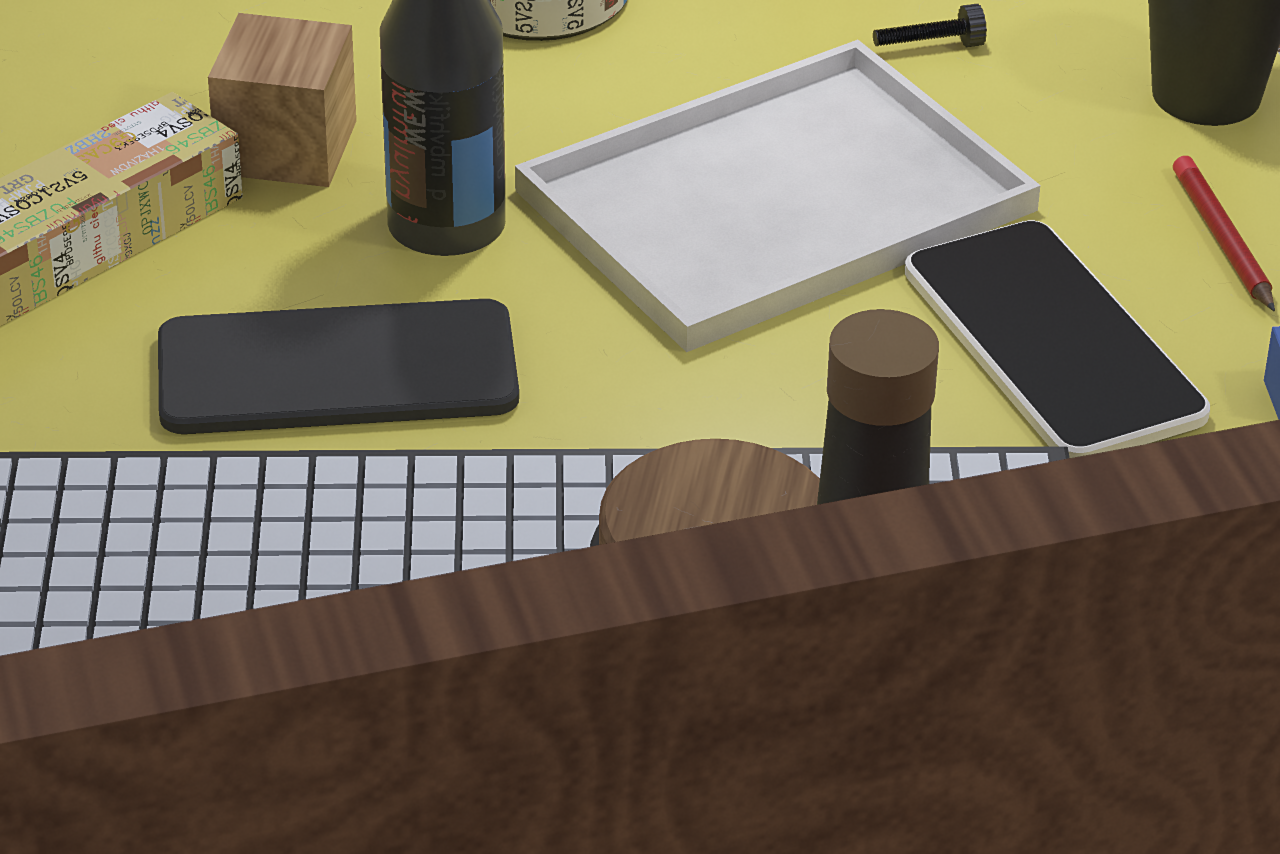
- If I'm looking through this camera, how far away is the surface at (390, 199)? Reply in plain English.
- Looks like 1.50 metres.
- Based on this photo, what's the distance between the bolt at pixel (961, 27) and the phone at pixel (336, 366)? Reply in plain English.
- Somewhere around 0.36 metres.
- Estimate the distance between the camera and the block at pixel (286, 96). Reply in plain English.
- It's roughly 1.51 metres from the lens.
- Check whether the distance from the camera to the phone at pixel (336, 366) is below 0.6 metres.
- no
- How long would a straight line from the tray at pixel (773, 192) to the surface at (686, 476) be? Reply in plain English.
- Somewhere around 0.38 metres.
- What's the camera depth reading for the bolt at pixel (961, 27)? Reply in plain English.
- It's roughly 1.62 metres from the lens.
